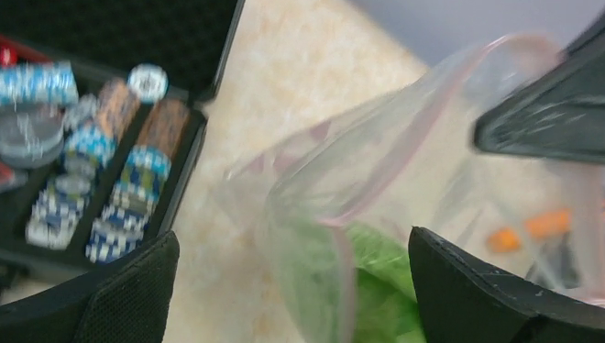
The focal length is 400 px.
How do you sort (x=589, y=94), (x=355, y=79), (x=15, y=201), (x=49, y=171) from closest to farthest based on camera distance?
(x=589, y=94)
(x=15, y=201)
(x=49, y=171)
(x=355, y=79)

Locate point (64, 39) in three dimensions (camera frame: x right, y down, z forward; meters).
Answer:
(-0.253, -0.140, 0.419)

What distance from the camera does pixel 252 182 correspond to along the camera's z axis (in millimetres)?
459

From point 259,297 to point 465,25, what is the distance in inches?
24.16

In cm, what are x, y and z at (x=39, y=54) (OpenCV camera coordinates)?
(-26.4, -11.7, 39.4)

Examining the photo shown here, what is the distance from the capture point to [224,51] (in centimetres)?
43.6

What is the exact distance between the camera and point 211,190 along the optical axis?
1.428 ft

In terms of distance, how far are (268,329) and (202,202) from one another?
149 millimetres

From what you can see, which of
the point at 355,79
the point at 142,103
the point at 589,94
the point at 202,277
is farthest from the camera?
the point at 355,79

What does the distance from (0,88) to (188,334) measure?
271mm

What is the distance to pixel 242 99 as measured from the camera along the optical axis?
536mm

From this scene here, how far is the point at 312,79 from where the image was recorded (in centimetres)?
61.2

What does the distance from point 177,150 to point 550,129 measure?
1.049ft

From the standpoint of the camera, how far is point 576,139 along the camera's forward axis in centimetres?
15.6

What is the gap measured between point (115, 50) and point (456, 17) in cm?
58.6

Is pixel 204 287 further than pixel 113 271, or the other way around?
pixel 204 287

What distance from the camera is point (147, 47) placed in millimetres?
437

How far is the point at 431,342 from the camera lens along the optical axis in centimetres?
12.2

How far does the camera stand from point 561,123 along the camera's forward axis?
0.155 m

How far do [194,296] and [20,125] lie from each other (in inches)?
8.42

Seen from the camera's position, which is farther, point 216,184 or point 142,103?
point 216,184

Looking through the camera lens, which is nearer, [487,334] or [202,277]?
[487,334]

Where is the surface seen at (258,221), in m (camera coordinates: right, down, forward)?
(-0.049, 0.055, 0.431)
